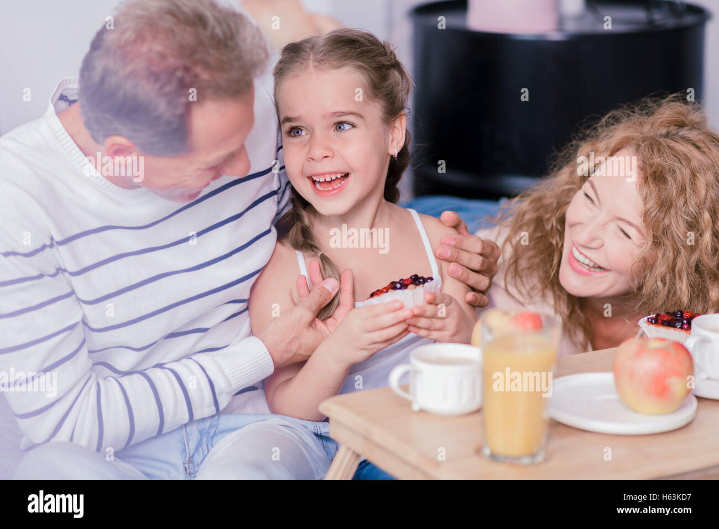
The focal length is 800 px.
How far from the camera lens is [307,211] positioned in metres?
1.40

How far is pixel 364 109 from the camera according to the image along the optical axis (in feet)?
4.31

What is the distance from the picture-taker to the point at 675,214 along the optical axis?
131cm

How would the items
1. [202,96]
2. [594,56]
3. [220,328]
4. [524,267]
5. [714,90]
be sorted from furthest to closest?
[714,90], [594,56], [524,267], [220,328], [202,96]

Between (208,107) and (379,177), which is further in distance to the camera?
(379,177)

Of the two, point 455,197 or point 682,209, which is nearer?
point 682,209

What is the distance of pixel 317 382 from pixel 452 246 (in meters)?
0.37

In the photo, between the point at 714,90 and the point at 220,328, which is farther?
the point at 714,90

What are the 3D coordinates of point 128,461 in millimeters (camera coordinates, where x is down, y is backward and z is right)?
(291, -1175, -342)

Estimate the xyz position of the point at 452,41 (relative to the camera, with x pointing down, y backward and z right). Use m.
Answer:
(-0.67, -2.40, 0.28)

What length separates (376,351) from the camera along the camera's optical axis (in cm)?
116

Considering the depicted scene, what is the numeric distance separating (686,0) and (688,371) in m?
2.26

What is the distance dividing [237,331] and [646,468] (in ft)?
2.32

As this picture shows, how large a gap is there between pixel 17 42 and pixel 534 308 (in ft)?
3.53

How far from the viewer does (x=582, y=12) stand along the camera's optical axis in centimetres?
260

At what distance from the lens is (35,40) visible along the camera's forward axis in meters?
1.46

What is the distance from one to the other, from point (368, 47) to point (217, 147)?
391 millimetres

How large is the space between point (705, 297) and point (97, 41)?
1069 millimetres

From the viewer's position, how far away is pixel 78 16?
1523 millimetres

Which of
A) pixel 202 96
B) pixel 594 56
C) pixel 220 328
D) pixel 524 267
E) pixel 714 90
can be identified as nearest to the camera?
pixel 202 96

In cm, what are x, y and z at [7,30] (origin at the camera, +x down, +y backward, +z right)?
(-42, -142, -63)

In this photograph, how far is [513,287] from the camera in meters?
1.57

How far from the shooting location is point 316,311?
4.12ft
